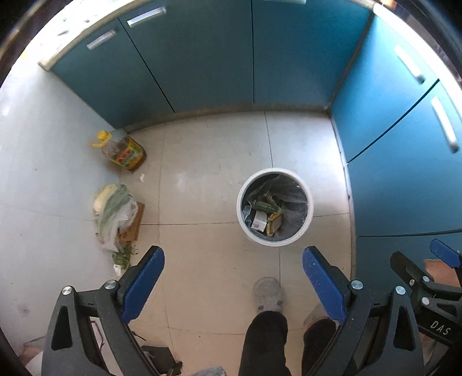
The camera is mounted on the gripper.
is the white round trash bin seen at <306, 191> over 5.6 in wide Yes.
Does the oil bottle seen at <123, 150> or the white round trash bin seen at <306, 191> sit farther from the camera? The oil bottle.
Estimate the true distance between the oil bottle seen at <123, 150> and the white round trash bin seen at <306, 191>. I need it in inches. 32.3 in.
